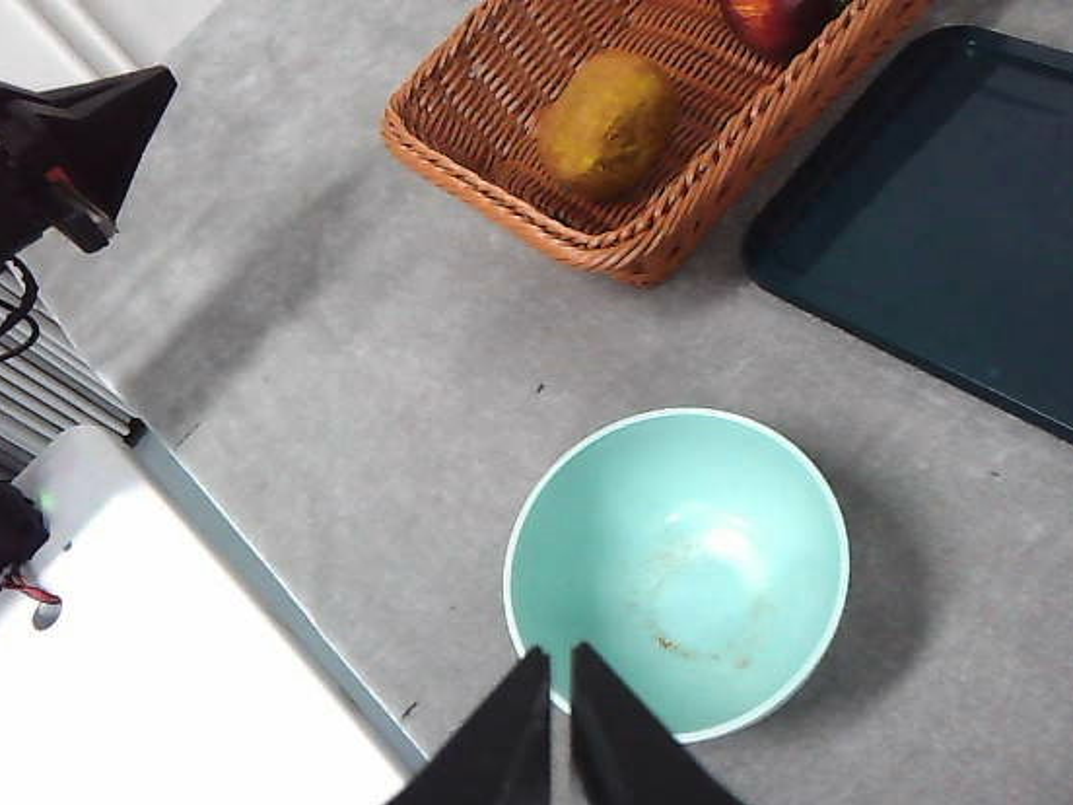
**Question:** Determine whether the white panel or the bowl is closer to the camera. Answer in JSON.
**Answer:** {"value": "bowl"}

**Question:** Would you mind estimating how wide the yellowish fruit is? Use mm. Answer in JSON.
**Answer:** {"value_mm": 70}

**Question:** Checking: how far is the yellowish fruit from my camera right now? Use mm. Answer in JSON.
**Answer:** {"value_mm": 401}

